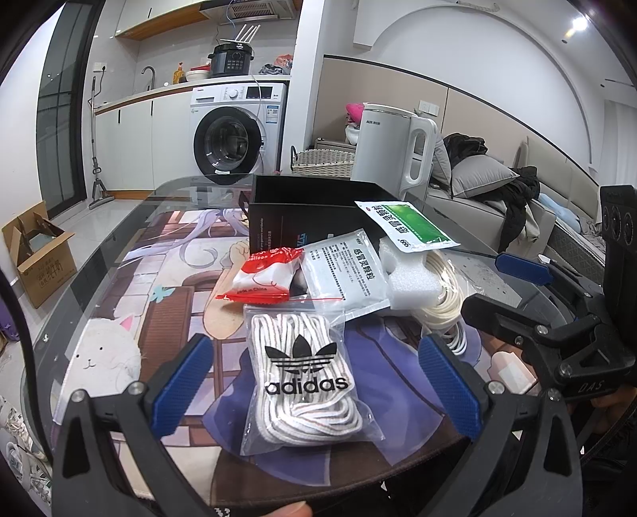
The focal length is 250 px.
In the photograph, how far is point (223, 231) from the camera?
31.6cm

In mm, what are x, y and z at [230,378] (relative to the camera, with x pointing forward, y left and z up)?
(142, 57, -76)

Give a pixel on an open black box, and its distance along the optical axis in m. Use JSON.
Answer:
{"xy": [319, 207], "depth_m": 0.223}

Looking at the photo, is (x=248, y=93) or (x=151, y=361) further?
(x=248, y=93)

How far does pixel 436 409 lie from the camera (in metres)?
0.133

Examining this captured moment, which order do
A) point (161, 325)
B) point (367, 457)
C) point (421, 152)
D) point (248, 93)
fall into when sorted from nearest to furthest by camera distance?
point (367, 457) → point (161, 325) → point (421, 152) → point (248, 93)

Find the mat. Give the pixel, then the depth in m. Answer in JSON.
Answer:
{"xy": [167, 286], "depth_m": 0.207}

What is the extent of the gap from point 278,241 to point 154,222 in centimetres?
23.9

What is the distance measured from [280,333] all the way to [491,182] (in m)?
1.564

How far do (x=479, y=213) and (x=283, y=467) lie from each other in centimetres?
153.2

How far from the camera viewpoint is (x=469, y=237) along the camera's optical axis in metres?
0.453

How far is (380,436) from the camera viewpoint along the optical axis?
10.8cm

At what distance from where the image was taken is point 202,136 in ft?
4.012

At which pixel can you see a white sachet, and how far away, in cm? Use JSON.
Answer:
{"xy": [346, 271], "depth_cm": 21.6}

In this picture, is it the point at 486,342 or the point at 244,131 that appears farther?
the point at 244,131

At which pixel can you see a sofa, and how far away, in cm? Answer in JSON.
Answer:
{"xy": [458, 206], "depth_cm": 119.4}

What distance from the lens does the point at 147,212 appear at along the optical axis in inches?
14.51

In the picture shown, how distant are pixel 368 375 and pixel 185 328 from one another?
145 mm

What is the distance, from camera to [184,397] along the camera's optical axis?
0.072 m

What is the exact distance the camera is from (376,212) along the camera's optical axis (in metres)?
0.221

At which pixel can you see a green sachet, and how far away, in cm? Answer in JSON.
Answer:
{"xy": [406, 225], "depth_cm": 20.6}

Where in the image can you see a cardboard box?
(40, 255)

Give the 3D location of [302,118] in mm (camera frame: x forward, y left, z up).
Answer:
(1232, 84, 846)
